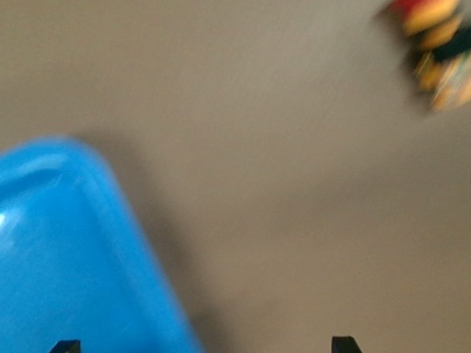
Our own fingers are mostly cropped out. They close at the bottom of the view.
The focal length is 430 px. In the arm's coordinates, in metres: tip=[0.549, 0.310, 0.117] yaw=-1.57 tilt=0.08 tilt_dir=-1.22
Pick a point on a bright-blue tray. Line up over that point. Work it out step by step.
Bright-blue tray: at (21, 254)
Going straight down, the gripper lands at: (204, 264)
Error right in the picture ≈ -0.116 m
Error up in the picture ≈ 0.011 m
Picture right, in the arm's axes = (cos(yaw), sin(yaw)) = (cos(-1.57), sin(-1.57)) = (0.001, -1.000)
Picture up, in the arm's axes = (-sin(yaw), cos(yaw)) = (1.000, 0.001)
Move = error right × picture right + error up × picture up = -0.116 × (0.001, -1.000) + 0.011 × (1.000, 0.001) = (0.011, 0.116) m
Goal = tip + move = (0.549, 0.310) + (0.011, 0.116) = (0.560, 0.426) m
Length of the move = √(0.011² + 0.116²) = 0.117 m
Already lined up (within 0.02 m)? 0.117 ≥ 0.02, so no
